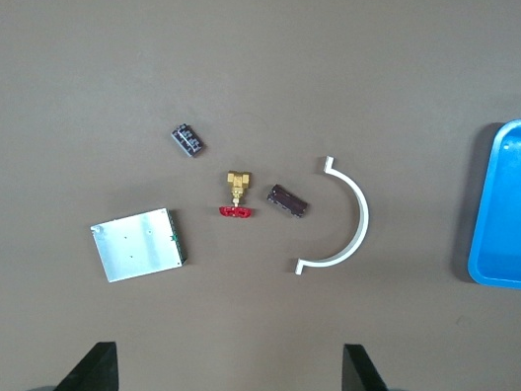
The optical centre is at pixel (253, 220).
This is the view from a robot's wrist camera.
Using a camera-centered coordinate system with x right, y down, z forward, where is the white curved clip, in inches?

(7.0, 0.2, 24.2)

